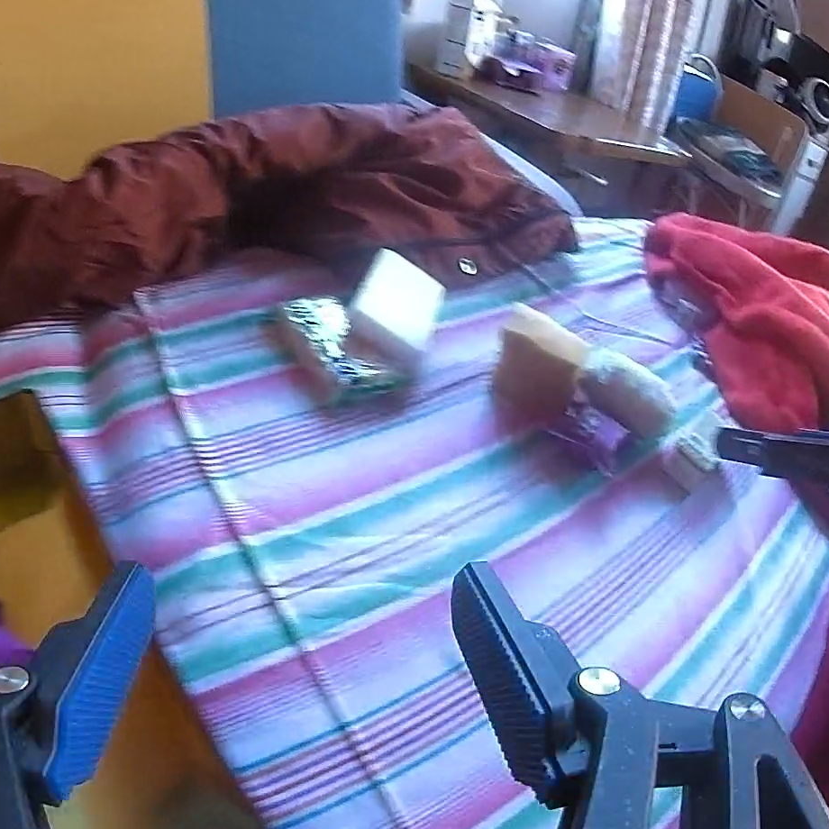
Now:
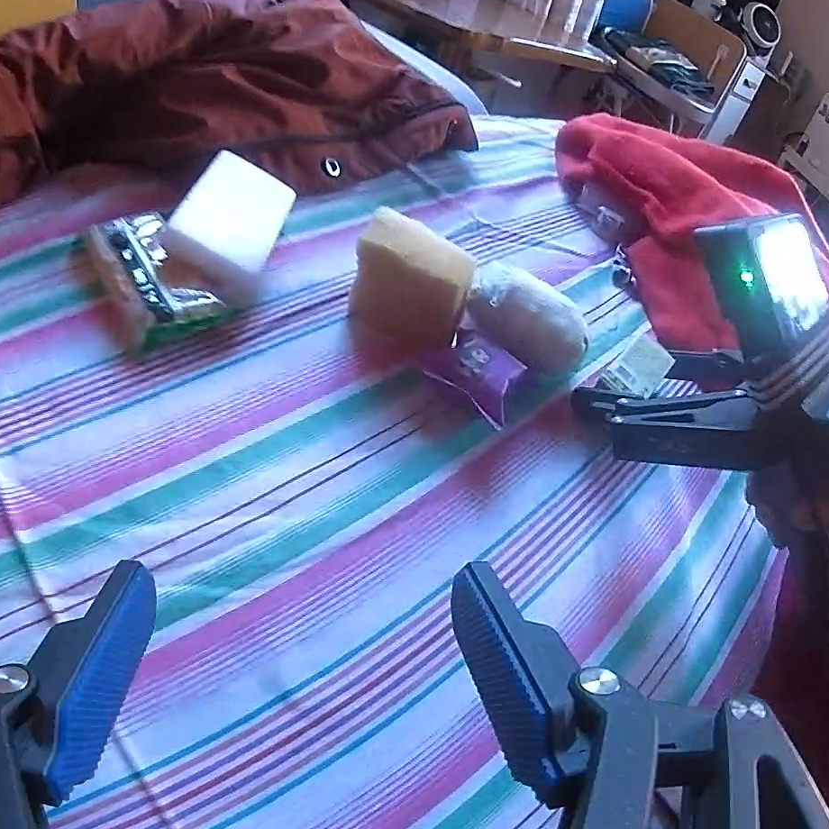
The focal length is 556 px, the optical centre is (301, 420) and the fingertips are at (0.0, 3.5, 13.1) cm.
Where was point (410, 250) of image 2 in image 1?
[540, 337]
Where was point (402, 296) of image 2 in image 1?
[534, 373]
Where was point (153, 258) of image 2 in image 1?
[335, 333]
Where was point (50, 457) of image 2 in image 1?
[266, 482]
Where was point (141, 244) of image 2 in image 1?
[325, 321]
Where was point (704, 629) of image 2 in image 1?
[765, 643]
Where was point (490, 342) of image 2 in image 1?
[599, 411]
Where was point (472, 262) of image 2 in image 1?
[586, 347]
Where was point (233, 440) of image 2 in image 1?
[412, 478]
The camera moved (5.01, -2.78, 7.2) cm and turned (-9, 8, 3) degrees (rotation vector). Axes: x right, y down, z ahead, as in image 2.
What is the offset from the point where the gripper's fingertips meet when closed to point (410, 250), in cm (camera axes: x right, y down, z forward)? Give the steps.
Match in image 1: (540, 337)
Lens distortion: too large to triangulate
Estimated depth ≈ 27.2 cm
Right of the camera ≈ 5.6 cm
Down from the camera ≈ -8.7 cm
Offset = (right, down, depth) - fingertips = (5.6, -8.7, 27.2) - (0.0, 3.5, 13.1) = (5.6, -12.2, 14.1) cm
Would closing now pinch that exact spot? no
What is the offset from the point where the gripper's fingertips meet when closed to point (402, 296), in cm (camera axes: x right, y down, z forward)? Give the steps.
Match in image 1: (534, 373)
Lens distortion: too large to triangulate
Estimated depth ≈ 28.6 cm
Right of the camera ≈ 5.3 cm
Down from the camera ≈ -6.6 cm
Offset = (right, down, depth) - fingertips = (5.3, -6.6, 28.6) - (0.0, 3.5, 13.1) = (5.3, -10.1, 15.5) cm
Would closing now pinch that exact spot? no
